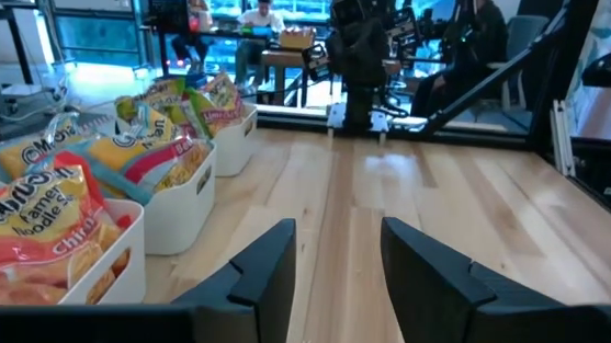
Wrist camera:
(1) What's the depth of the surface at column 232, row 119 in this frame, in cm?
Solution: Along the camera's viewing axis, the surface at column 232, row 119 is 54.6 cm out.
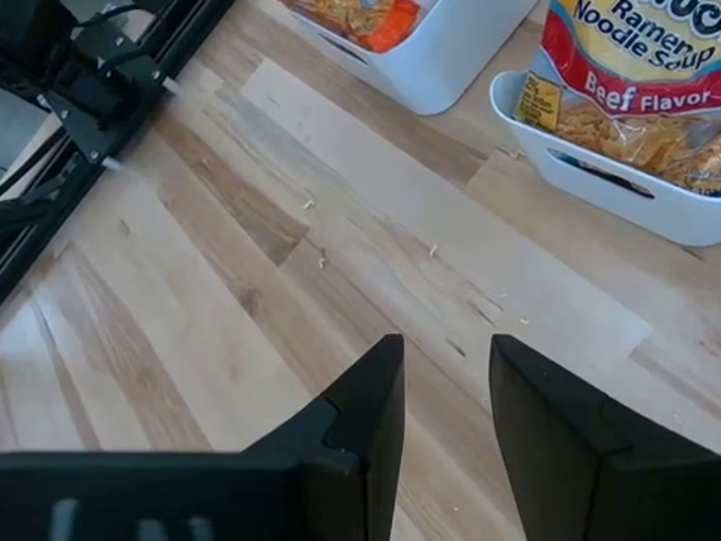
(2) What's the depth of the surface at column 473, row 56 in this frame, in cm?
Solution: Along the camera's viewing axis, the surface at column 473, row 56 is 34.8 cm out.
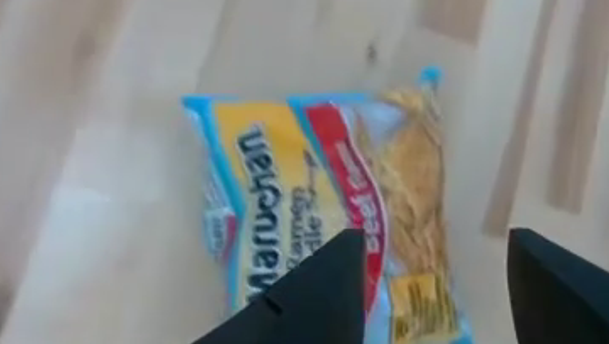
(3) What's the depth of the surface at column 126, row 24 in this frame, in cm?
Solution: Along the camera's viewing axis, the surface at column 126, row 24 is 27.7 cm out.
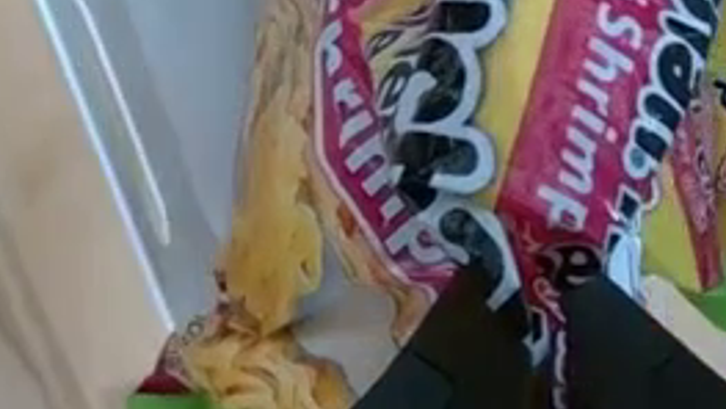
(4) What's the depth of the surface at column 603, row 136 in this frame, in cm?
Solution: Along the camera's viewing axis, the surface at column 603, row 136 is 9.8 cm out.
